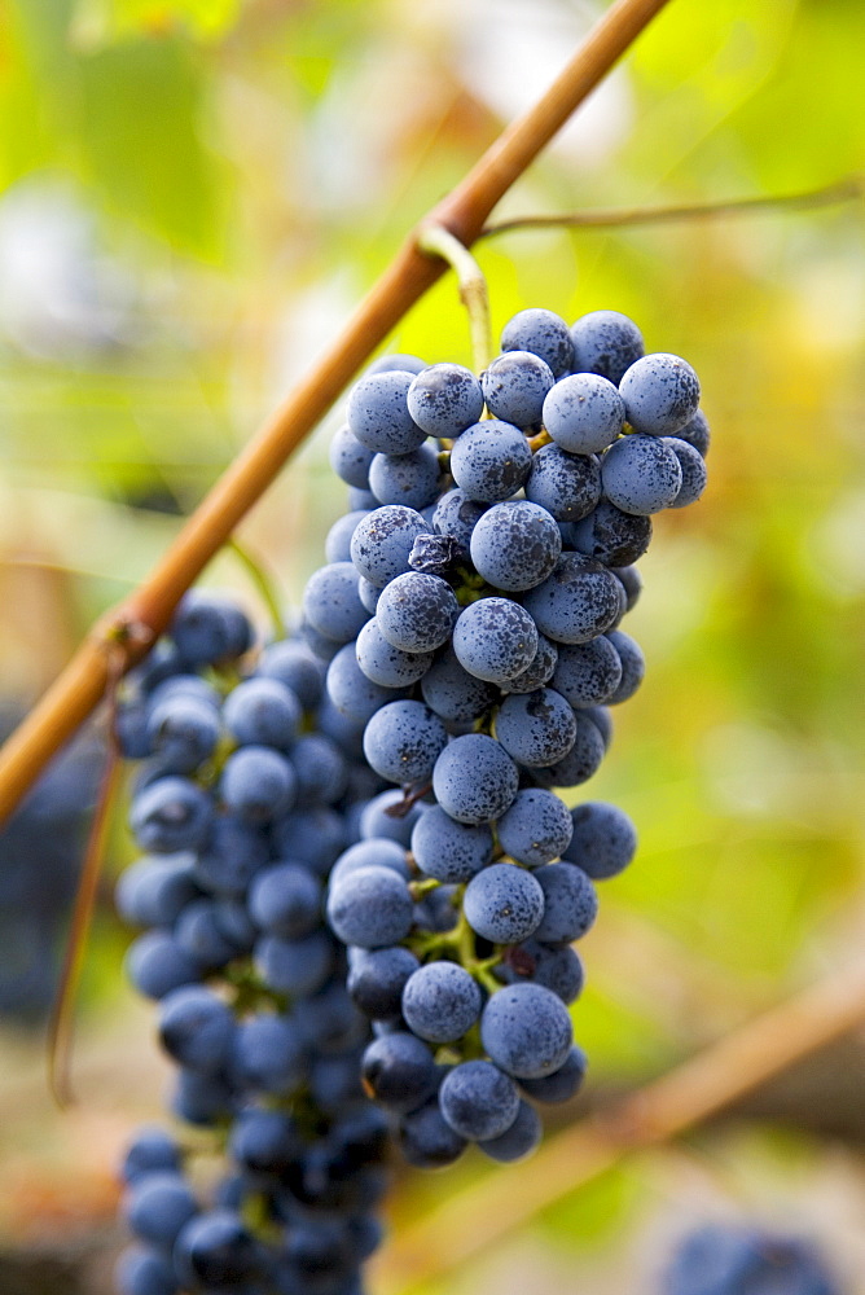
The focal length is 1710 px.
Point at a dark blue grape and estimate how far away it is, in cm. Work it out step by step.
Pixel: (526, 1031)
Edges: (501, 990), (552, 1072)
Span in pixels = √((552 − 501)² + (1072 − 990)²) = 97 px
Real span ≈ 1.6 cm
Distance = focal length × real span ÷ span in pixels = 1710 × 1.6 ÷ 97 = 28.2 cm
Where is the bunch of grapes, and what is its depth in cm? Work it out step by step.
Pixel: (491, 698)
Edges: (439, 1164), (530, 310)
Span in pixels = √((530 − 439)² + (1164 − 310)²) = 859 px
Real span ≈ 13.5 cm
Distance = focal length × real span ÷ span in pixels = 1710 × 13.5 ÷ 859 = 26.9 cm
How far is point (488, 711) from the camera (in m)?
0.28
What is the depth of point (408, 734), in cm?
27.0
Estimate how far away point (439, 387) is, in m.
0.26
